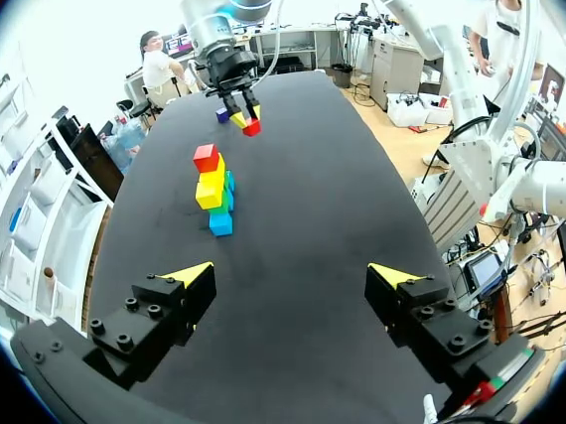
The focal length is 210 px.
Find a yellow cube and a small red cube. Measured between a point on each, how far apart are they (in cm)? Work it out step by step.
Yellow cube: at (208, 195), depth ≈ 28.0 cm
Small red cube: at (252, 128), depth ≈ 44.3 cm
Difference across the image ≈ 14.7 cm
Depth difference = 44.3 - 28.0 = 16.3 cm
Straight-line distance = sqrt(difference across the image^2 + depth difference^2) = sqrt(14.7^2 + 16.3^2) = 21.9 cm
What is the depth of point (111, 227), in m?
0.36
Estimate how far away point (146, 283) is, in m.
0.06
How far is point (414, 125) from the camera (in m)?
1.72
